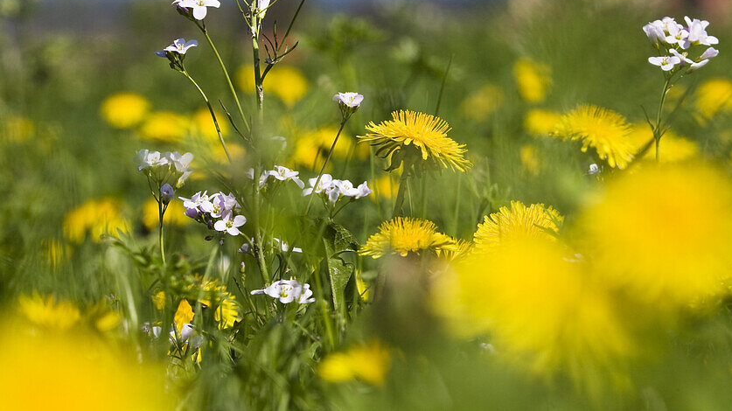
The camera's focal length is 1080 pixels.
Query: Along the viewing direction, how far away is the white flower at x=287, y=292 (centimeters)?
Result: roughly 37.8 cm
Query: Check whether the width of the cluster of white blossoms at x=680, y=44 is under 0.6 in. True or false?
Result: false
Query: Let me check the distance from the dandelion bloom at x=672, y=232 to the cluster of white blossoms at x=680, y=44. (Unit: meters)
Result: roughly 0.133 m
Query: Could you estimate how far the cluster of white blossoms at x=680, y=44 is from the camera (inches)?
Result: roughly 15.2 in
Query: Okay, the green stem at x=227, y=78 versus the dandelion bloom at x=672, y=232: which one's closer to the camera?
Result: the dandelion bloom
